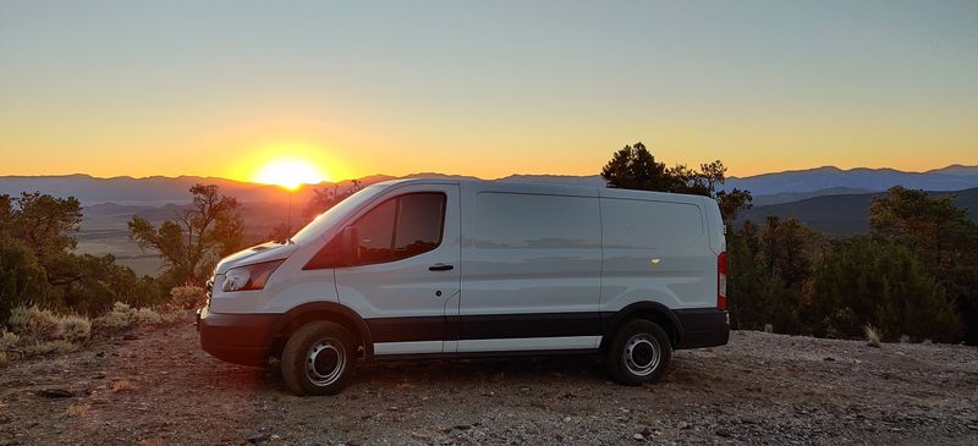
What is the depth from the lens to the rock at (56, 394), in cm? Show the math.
Edges: (37, 394), (74, 394)
Actual size across the line of sight ≈ 34.5 cm
Apparent size = 74 − 37 = 37 px
Focal length ≈ 680 px
Depth = focal length × actual size / apparent size = 680 × 34.5 / 37 = 634.1 cm
